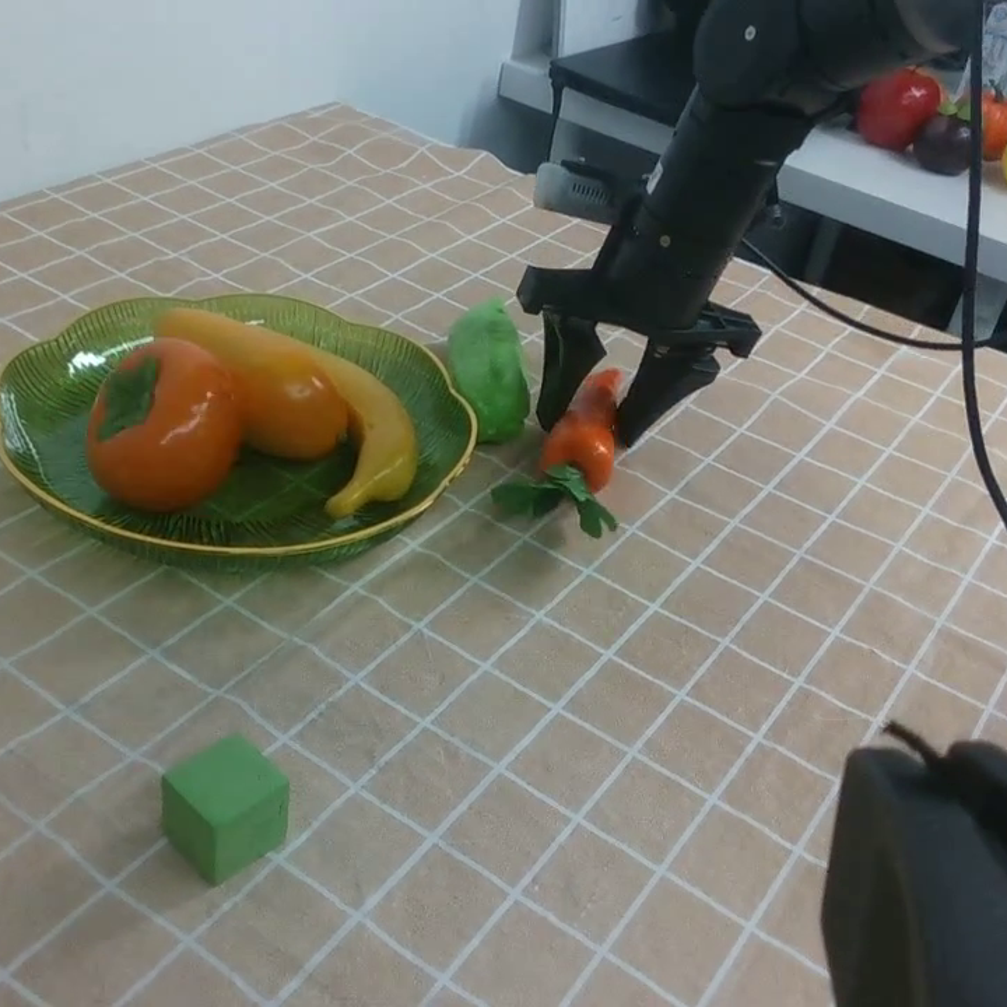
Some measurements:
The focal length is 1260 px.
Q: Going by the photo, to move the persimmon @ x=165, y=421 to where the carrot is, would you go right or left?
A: right
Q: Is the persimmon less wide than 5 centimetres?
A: no
